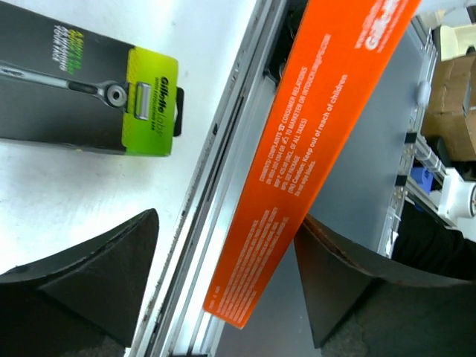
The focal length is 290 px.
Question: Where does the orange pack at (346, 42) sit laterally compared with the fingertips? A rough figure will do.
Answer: 3 centimetres right.

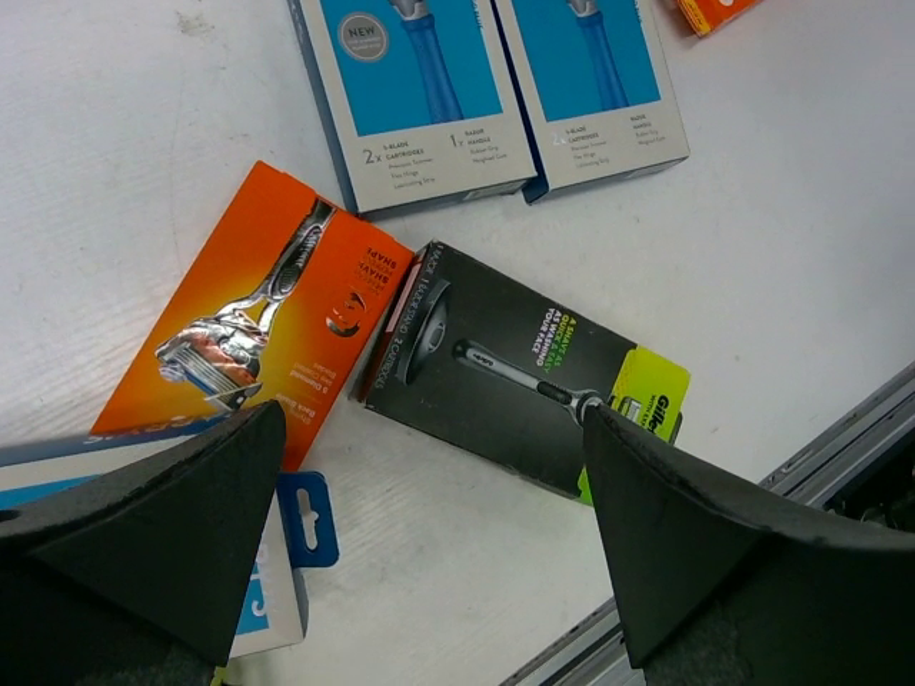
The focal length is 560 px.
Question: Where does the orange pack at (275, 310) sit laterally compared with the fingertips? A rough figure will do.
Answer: 9 centimetres left.

